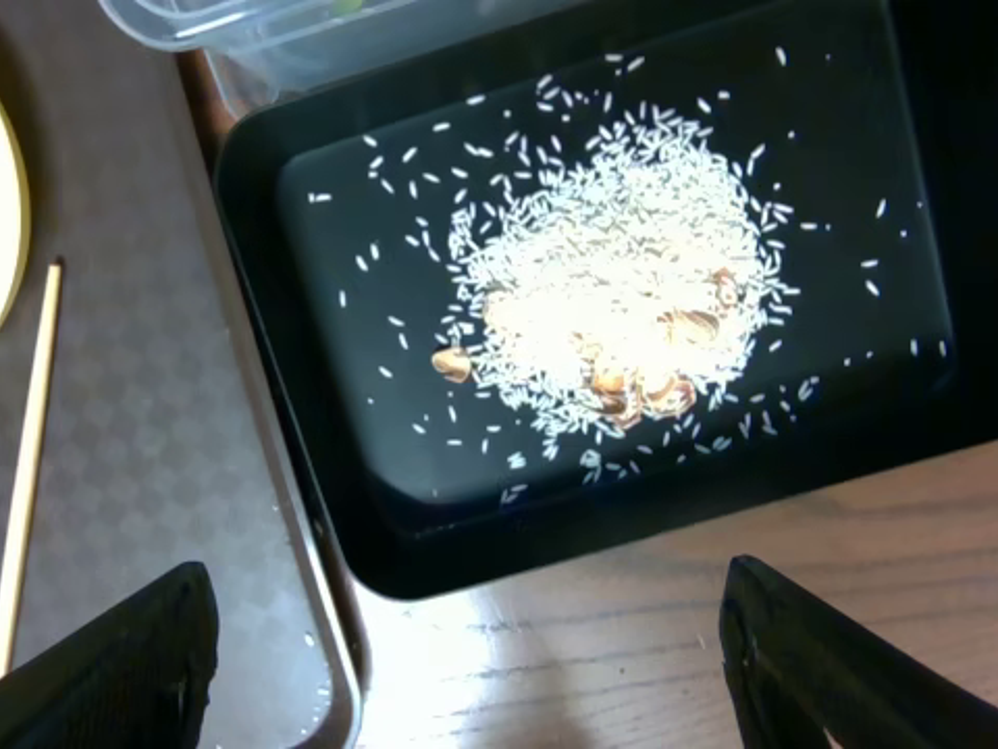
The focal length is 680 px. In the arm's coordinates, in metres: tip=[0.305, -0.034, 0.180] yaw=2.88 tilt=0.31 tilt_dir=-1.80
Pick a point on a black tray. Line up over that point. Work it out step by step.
Black tray: at (884, 113)
Where the gripper would land: (462, 403)
Error right in the image ≈ 0.165 m
Error up in the image ≈ 0.117 m
Image right, in the arm's axes = (cos(yaw), sin(yaw)) = (cos(2.88), sin(2.88)) = (-0.966, 0.259)
Image up, in the arm's axes = (-sin(yaw), cos(yaw)) = (-0.259, -0.966)
Move = error right × image right + error up × image up = 0.165 × (-0.966, 0.259) + 0.117 × (-0.259, -0.966) = (-0.190, -0.070) m
Target = tip + move = (0.305, -0.034) + (-0.190, -0.070) = (0.115, -0.104) m
Length of the move = √((-0.190)² + (-0.070)²) = 0.202 m
Lined up already (within 0.02 m)? 0.202 ≥ 0.02, so no
